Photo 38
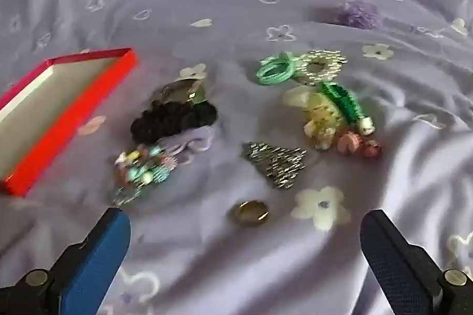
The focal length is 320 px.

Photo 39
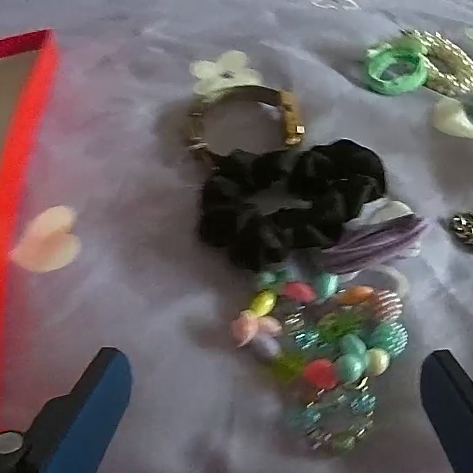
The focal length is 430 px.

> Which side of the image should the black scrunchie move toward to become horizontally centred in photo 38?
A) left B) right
B
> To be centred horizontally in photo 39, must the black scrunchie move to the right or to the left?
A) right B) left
B
